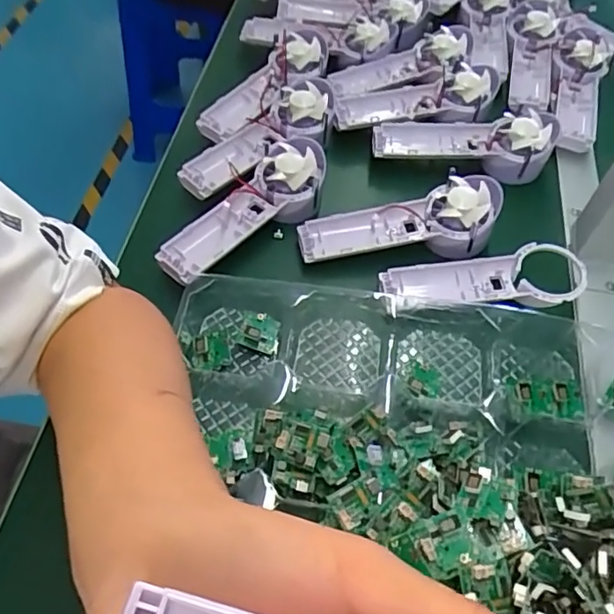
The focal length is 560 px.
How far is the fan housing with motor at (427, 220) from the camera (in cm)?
49.1
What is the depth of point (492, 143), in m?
0.544
